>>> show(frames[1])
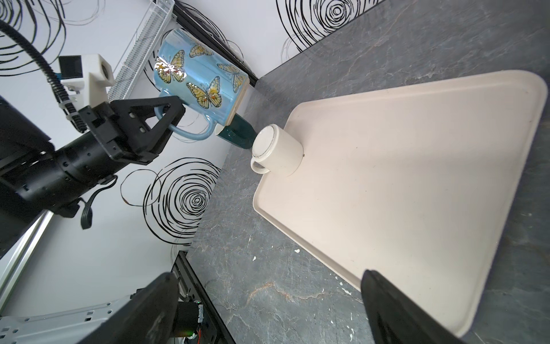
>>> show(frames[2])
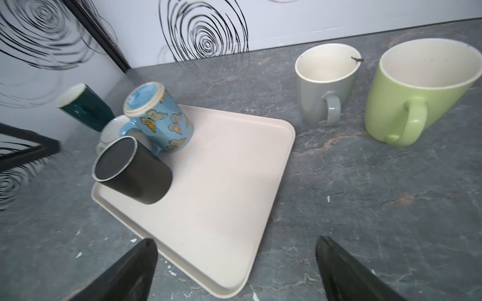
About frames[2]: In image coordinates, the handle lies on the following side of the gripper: right.
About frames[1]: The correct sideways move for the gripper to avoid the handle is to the right.
